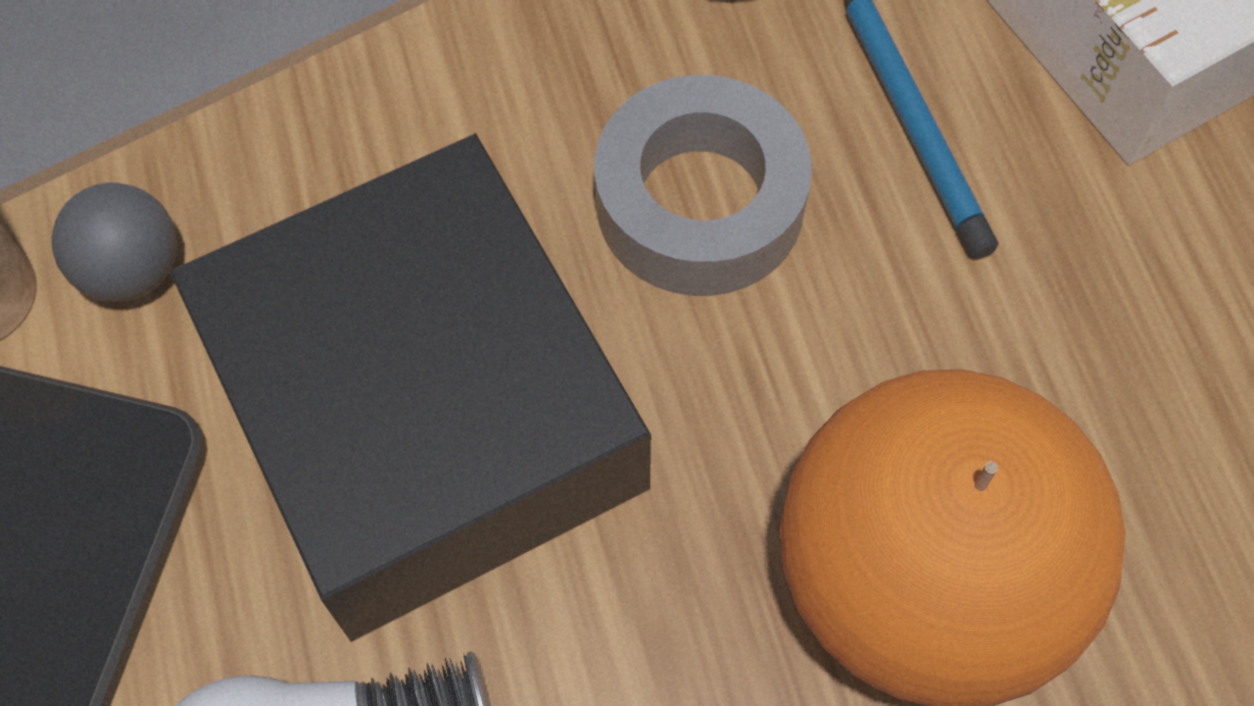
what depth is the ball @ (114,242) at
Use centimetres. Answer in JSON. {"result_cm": 36.9}
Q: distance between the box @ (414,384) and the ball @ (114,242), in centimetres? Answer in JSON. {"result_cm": 8.8}
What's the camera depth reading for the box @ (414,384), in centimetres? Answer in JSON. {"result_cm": 34.2}
